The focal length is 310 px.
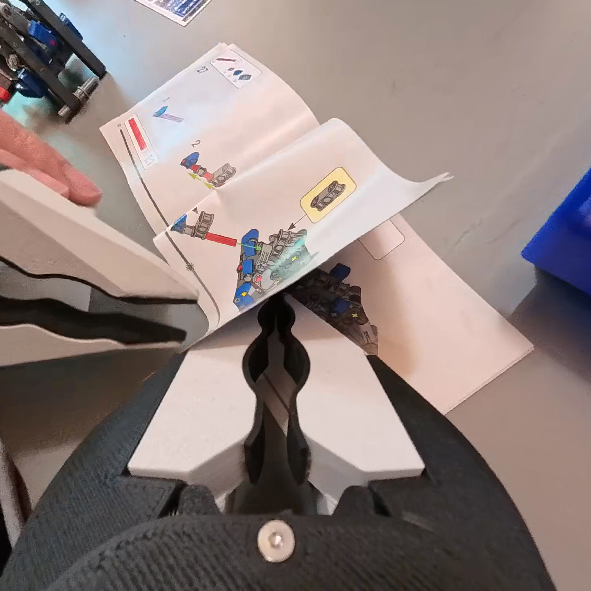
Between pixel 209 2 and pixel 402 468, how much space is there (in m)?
0.327

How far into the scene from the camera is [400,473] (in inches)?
2.44

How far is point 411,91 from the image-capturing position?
188 millimetres

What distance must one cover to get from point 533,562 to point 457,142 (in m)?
0.175

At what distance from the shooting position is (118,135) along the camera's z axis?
0.220 metres

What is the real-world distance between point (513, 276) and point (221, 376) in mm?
131

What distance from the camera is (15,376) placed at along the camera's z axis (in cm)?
16.6

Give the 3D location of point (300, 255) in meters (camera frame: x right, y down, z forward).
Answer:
(0.001, -0.015, 0.125)

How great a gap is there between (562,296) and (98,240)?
17.6 cm

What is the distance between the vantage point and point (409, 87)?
189mm

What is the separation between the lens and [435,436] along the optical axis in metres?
0.070

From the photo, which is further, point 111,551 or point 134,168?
point 134,168

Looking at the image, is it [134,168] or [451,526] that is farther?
[134,168]

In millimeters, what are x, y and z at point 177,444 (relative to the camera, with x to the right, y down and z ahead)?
(-26, 33, 64)

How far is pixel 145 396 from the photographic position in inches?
2.98

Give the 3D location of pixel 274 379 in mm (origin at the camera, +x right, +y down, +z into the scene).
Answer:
(-11, 40, 142)

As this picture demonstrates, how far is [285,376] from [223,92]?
19.0 cm

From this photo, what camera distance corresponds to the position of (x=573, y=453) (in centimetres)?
11.5

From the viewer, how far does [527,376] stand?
0.127m

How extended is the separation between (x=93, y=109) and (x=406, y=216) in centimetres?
23.9
